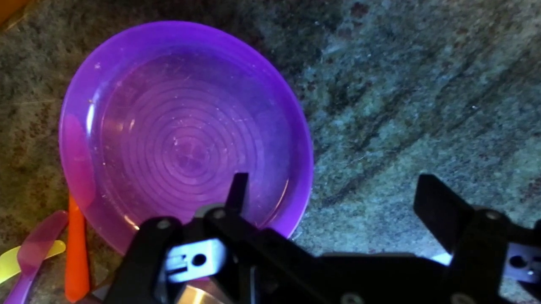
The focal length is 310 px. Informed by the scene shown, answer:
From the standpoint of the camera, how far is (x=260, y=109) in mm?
220

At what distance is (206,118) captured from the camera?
0.758 ft

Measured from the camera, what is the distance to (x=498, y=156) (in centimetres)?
20.3

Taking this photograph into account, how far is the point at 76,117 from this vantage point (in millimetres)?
235

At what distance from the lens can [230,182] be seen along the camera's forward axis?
0.791ft

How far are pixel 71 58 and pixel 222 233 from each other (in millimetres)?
216

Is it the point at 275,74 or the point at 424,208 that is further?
the point at 275,74

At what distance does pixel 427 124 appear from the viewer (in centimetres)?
20.5

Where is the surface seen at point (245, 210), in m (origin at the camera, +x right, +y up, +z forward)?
(-0.012, -0.026, 0.141)

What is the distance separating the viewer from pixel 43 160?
26.5 cm

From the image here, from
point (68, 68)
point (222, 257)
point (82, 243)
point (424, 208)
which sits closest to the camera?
point (222, 257)

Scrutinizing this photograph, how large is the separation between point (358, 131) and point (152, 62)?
0.15 m

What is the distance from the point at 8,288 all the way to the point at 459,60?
0.44 meters

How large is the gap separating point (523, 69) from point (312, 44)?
130 mm

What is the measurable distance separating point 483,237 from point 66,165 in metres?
0.27

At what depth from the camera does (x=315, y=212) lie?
23.2cm

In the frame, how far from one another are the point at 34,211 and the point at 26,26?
158 millimetres

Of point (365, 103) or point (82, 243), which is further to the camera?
point (82, 243)

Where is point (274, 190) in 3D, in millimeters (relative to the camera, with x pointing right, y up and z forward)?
(1, -28, 230)

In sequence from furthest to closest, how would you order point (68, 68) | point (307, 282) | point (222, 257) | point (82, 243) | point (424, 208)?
point (82, 243)
point (68, 68)
point (424, 208)
point (222, 257)
point (307, 282)

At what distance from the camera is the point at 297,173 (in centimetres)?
21.2

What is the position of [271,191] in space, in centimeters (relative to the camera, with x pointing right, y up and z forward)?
(-0.1, -2.8, 23.1)

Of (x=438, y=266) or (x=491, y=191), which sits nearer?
(x=438, y=266)
